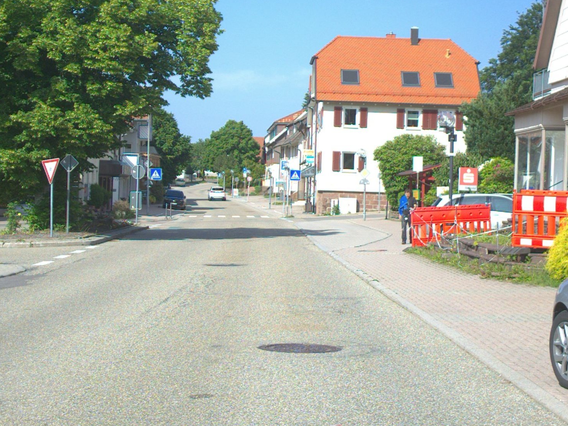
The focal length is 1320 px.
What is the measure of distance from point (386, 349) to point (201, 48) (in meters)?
30.0

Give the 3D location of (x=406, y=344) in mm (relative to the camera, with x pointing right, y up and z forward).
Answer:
(1235, -1318, 13356)

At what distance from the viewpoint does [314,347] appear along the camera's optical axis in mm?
13104

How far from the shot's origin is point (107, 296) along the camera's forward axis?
19390 millimetres

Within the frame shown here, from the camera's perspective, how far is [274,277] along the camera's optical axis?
79.1 feet

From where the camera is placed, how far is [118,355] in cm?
1234

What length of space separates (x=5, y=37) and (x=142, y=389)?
2950 centimetres

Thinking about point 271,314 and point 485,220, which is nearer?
point 271,314

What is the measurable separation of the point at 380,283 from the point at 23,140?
69.5 ft

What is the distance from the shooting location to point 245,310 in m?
17.3

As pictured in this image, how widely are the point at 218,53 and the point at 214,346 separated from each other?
96.6 feet

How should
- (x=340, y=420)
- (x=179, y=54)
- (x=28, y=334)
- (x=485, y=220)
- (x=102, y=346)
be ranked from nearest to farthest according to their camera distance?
1. (x=340, y=420)
2. (x=102, y=346)
3. (x=28, y=334)
4. (x=485, y=220)
5. (x=179, y=54)

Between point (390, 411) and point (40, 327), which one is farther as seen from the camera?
point (40, 327)

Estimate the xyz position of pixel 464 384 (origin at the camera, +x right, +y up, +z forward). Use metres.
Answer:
(1.47, -1.38, 10.75)

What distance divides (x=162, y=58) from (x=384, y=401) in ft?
116

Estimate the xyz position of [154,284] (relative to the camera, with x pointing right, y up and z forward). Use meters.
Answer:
(-2.18, -1.19, 22.12)

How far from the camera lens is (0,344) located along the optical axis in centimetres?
1323

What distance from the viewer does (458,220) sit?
33.4m

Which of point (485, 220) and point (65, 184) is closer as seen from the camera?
point (485, 220)

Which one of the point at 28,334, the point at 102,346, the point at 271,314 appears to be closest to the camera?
the point at 102,346

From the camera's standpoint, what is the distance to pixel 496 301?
1862cm

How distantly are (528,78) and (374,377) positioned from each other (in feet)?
166

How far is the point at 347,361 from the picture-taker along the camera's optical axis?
39.6ft
